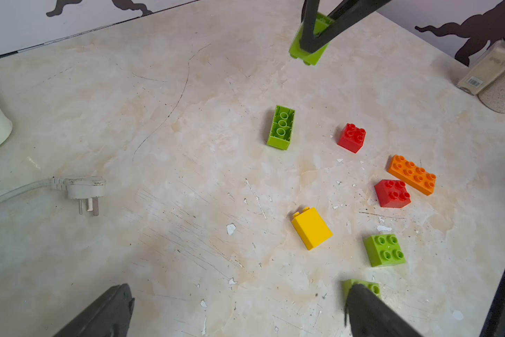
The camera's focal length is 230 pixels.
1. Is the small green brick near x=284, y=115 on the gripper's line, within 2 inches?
no
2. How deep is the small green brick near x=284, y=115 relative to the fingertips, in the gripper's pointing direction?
approx. 11.8 inches
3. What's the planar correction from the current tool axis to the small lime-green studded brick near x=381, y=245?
6.9 inches to the right and 4.6 inches down
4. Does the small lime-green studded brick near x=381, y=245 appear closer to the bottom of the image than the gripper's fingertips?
no
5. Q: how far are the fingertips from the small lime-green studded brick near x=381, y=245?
approx. 10.1 inches
